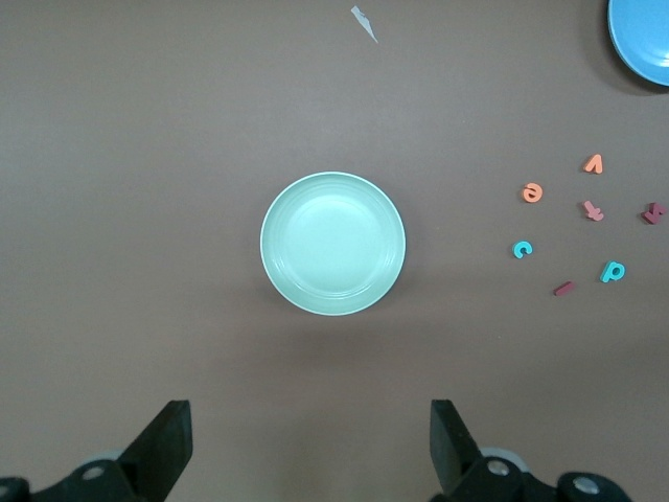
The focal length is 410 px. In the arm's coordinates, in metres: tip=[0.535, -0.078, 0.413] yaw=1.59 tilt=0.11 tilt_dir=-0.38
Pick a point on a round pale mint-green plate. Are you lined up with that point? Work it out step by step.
Round pale mint-green plate: at (332, 243)
Going straight down, the gripper lands at: (343, 244)
Error right in the image ≈ -0.014 m
Error up in the image ≈ 0.001 m
Image right, in the arm's axes = (cos(yaw), sin(yaw)) = (cos(1.59), sin(1.59)) = (-0.019, 1.000)
Image up, in the arm's axes = (-sin(yaw), cos(yaw)) = (-1.000, -0.019)
Move = error right × image right + error up × image up = -0.014 × (-0.019, 1.000) + 0.001 × (-1.000, -0.019) = (-0.001, -0.014) m
New position = tip + move = (0.535, -0.078) + (-0.001, -0.014) = (0.534, -0.092) m
Length of the move = √((-0.001)² + (-0.014)²) = 0.014 m
Lined up (within 0.02 m)? 0.014 < 0.02, so yes
